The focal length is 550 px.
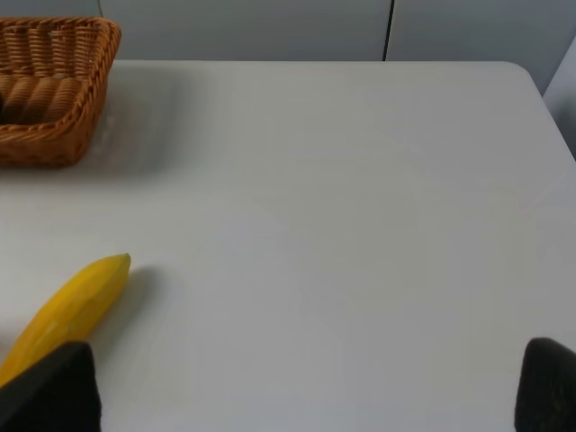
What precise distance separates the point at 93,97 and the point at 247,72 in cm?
19.5

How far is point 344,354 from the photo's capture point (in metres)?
0.41

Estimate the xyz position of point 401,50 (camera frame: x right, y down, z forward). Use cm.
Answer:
(14.4, -21.5, 71.3)

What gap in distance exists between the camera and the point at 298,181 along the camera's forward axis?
0.53m

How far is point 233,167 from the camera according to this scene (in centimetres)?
53.6

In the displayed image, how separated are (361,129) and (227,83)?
16.5 centimetres

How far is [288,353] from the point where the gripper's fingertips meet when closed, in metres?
0.30

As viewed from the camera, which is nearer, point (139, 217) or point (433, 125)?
point (139, 217)

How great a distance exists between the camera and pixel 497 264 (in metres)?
0.47

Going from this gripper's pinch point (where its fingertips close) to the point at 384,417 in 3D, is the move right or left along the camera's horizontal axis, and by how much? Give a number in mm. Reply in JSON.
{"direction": "right", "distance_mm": 62}

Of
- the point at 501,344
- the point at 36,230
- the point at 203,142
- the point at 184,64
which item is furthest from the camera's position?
the point at 184,64

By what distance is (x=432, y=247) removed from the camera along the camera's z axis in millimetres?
477

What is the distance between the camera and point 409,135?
22.58 inches

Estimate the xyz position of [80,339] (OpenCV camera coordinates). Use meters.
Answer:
(-0.151, 0.088, 0.398)

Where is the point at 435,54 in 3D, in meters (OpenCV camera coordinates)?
(0.188, -0.211, 0.717)

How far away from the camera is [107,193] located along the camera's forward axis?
50.9 centimetres

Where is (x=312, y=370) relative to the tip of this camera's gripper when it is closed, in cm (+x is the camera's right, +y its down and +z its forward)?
(1.4, 8.1, 27.8)

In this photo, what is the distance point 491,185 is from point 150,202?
1.056 ft

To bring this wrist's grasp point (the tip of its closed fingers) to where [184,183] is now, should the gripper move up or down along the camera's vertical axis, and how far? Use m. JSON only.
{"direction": "up", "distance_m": 0.062}

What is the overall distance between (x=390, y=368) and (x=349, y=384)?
3.3 centimetres

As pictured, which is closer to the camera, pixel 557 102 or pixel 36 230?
pixel 36 230

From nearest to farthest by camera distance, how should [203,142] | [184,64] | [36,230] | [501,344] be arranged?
[501,344], [36,230], [203,142], [184,64]

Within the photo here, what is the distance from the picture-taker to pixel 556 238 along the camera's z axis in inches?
19.17

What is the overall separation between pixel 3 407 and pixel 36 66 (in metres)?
0.60

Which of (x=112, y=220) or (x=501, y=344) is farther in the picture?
(x=112, y=220)

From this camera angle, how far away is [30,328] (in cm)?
37.3

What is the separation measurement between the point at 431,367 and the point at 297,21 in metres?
0.46
